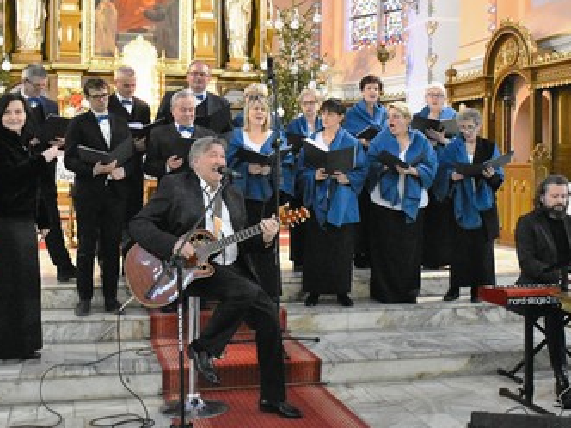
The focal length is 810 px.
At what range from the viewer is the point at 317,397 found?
515cm

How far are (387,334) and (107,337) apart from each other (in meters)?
2.10

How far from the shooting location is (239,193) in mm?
4987

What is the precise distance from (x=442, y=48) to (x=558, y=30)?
2.90 metres

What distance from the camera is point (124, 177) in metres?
5.97

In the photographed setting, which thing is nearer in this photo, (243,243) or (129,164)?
(243,243)

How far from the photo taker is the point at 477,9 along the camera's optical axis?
13.5m

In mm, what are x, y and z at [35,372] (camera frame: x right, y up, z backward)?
(-1553, -979, -5119)

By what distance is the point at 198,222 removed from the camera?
4576 millimetres

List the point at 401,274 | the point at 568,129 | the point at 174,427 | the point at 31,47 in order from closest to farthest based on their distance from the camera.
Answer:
the point at 174,427, the point at 401,274, the point at 568,129, the point at 31,47

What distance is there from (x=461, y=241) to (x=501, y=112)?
5895 mm

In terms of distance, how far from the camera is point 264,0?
13511 mm

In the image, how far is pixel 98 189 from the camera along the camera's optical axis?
588 cm

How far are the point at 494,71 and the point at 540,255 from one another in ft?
24.5

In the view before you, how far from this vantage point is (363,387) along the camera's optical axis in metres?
5.44

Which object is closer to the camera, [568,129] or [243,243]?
[243,243]

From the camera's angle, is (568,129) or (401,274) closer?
(401,274)

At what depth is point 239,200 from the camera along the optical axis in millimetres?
4927

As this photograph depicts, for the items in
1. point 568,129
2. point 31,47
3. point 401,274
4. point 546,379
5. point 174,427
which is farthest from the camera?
point 31,47

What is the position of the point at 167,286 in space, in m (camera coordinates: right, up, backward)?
(-0.64, -0.39, -4.47)

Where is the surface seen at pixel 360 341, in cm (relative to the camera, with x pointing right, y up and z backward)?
(55, -94, -606)

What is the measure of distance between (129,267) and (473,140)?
357 cm

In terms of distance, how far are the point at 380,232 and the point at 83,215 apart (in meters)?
2.39
